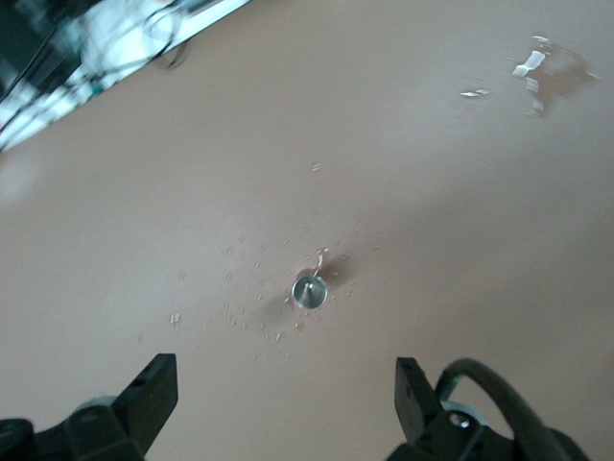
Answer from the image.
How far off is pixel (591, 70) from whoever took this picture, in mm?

633mm

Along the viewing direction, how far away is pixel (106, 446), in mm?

87mm

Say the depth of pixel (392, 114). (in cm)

62.8cm

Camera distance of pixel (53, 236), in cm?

62.3cm

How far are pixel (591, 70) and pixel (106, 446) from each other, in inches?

32.7in

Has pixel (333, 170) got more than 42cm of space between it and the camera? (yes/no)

yes

